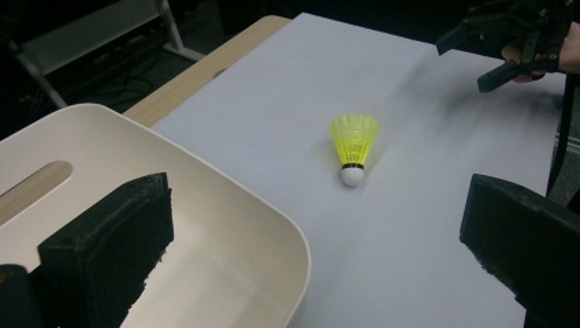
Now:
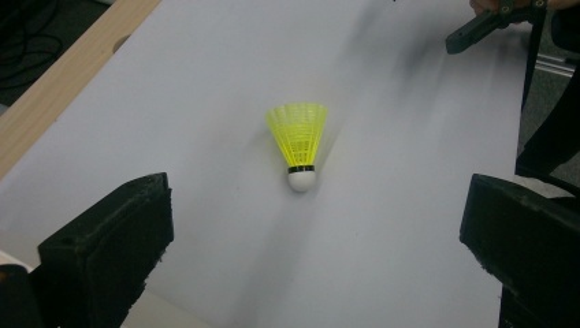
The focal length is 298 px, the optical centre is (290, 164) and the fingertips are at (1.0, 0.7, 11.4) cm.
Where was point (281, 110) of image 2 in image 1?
[343, 118]
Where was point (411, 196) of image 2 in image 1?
[446, 201]
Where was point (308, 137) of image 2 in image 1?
[362, 142]
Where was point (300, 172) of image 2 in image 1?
[352, 168]
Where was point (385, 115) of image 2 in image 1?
[428, 138]
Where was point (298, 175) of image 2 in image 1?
[350, 171]
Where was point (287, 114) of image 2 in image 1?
[348, 121]
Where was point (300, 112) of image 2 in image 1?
[358, 121]
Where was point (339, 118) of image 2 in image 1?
[388, 138]
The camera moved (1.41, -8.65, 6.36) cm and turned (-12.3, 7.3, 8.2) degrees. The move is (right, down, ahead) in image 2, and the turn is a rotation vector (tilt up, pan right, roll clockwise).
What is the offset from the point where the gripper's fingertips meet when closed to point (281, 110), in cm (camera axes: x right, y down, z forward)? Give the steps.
Same point in image 1: (343, 118)
Lens distortion: small
Without the rotation = (343, 118) rotated by (12.3, -7.3, -8.2) degrees = (294, 46)
Disparity in y = 46 - 110 = -64 px
Pixels from centre = 46 - 164 = -118 px
Depth = (focal length * move down - pixels from centre * move ahead) / disparity = (298 * (-8.65) - (-118) * 6.36) / (-64) = (-2577.7 - (-750.48)) / (-64) = -1827.22 / (-64) = 28.6 cm
Right of the camera = (x - centre x) * depth / focal length = (281 - 290) * 28.6 / 298 = -0.9 cm
Down from the camera = (y - centre y) * depth / focal length = (110 - 164) * 28.6 / 298 = -5.2 cm
Offset = (right, down, depth) - fingertips = (-0.9, -5.2, 28.6) - (1.0, 0.7, 11.4) = (-1.9, -5.9, 17.2) cm
Would the fingertips close on that exact spot? no
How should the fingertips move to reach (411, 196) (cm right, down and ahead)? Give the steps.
Same point in image 1: (446, 201)
Lens distortion: small
Without the rotation = (446, 201) rotated by (12.3, -7.3, -8.2) degrees = (400, 118)
Disparity in y = 118 - 196 = -78 px
Pixels from centre = 118 - 164 = -46 px
Depth = (focal length * move down - pixels from centre * move ahead) / disparity = (298 * (-8.65) - (-46) * 6.36) / (-78) = (-2577.7 - (-292.56)) / (-78) = -2285.14 / (-78) = 29.3 cm
Right of the camera = (x - centre x) * depth / focal length = (411 - 290) * 29.3 / 298 = 11.9 cm
Down from the camera = (y - centre y) * depth / focal length = (196 - 164) * 29.3 / 298 = 3.1 cm
Offset = (right, down, depth) - fingertips = (11.9, 3.1, 29.3) - (1.0, 0.7, 11.4) = (10.9, 2.4, 17.9) cm
Would the fingertips close on that exact spot? no
